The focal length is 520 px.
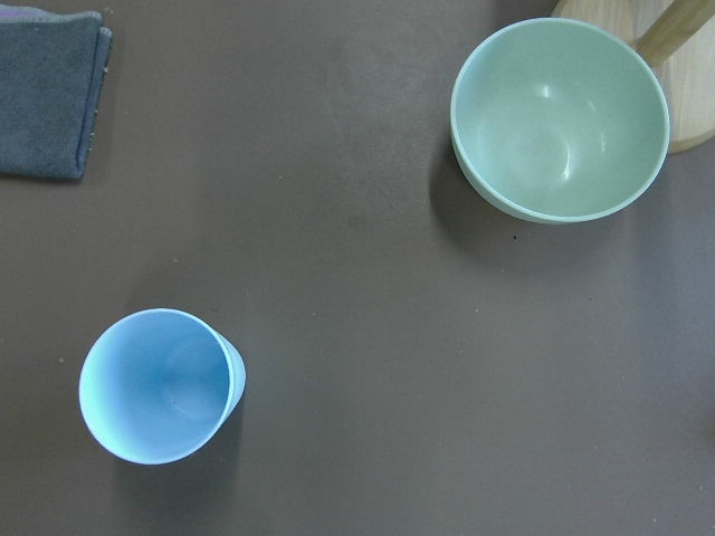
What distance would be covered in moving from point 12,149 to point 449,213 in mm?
306

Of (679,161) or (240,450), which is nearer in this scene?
(240,450)

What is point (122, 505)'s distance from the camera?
0.325 meters

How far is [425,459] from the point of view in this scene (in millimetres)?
332

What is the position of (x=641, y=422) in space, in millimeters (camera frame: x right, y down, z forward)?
(185, 102, 337)

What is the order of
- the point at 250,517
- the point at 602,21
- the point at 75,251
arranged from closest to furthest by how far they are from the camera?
the point at 250,517 → the point at 75,251 → the point at 602,21

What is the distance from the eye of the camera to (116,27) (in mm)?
384

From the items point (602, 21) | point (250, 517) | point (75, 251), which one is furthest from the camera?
point (602, 21)

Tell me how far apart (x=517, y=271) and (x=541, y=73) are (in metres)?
0.137

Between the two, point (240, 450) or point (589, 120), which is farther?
point (589, 120)

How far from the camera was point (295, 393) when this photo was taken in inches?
13.33

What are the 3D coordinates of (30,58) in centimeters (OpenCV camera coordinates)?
(-23.5, -14.9, 36.8)

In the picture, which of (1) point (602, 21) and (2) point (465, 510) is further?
(1) point (602, 21)

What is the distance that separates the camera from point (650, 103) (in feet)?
1.060

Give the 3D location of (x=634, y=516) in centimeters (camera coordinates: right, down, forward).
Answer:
(17.5, 15.9, 32.7)

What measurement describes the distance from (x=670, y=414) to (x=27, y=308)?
17.06 inches

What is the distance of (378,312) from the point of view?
0.349m

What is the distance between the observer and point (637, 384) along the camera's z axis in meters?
0.342

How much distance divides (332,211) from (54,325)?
202 mm

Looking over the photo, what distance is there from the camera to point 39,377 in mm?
339

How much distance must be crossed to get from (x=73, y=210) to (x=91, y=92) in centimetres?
8.7

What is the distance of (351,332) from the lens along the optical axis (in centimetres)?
34.6

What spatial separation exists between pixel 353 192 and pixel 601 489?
254mm
